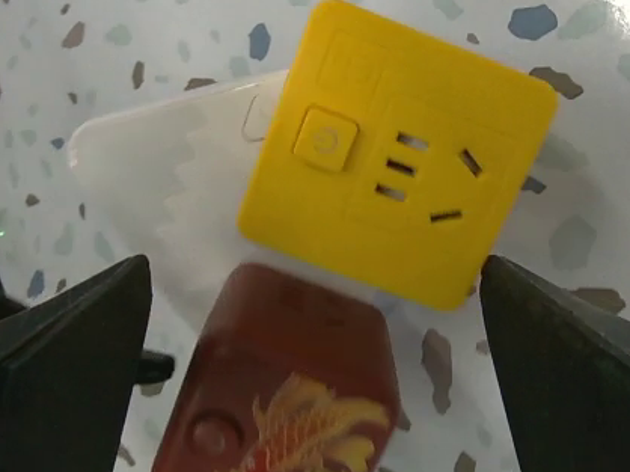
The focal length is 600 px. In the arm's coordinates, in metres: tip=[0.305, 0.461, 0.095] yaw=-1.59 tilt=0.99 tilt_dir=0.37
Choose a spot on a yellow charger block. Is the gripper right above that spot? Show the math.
Yellow charger block: pixel (403, 144)
Where the gripper would land: (313, 270)
Error right in the image ≈ 0.025 m
Error up in the image ≈ 0.030 m
Image right, in the arm's axes = (cos(yaw), sin(yaw)) = (cos(-1.59), sin(-1.59)) = (-0.019, -1.000)
Image up, in the arm's axes = (-sin(yaw), cos(yaw)) = (1.000, -0.019)
Move = error right · image right + error up · image up = 0.025 · (-0.019, -1.000) + 0.030 · (1.000, -0.019) = (0.030, -0.026) m
New position = tip + move = (0.305, 0.461) + (0.030, -0.026) = (0.335, 0.435) m
Distance to move = √(0.030² + (-0.026)²) = 0.040 m
Lined up (within 0.02 m)? 0.040 ≥ 0.02, so no
